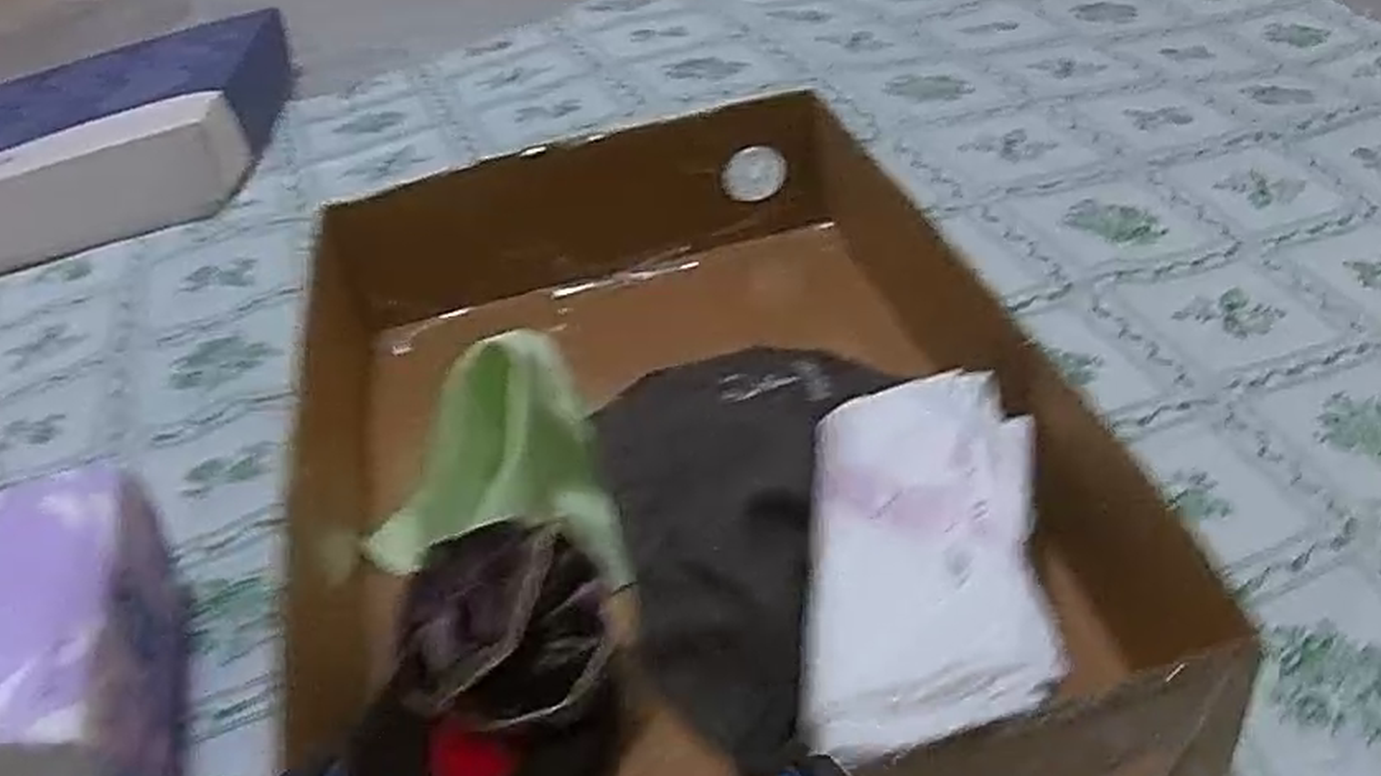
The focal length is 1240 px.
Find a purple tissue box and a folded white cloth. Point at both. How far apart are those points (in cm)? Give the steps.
Purple tissue box: at (25, 649), depth ≈ 30.8 cm
Folded white cloth: at (923, 559), depth ≈ 29.7 cm
Gap in the image plane ≈ 23.5 cm
Depth gap = 30.8 - 29.7 = 1.1 cm
Distance = √(gap in the image plane² + depth gap²) = √(23.5² + 1.1²) = 23.5 cm
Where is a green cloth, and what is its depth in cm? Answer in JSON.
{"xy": [511, 444], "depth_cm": 38.3}
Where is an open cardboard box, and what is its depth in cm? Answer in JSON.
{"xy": [1134, 495], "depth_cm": 28.5}
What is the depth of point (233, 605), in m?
0.413
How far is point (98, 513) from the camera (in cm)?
36.6
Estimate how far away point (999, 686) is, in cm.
26.0
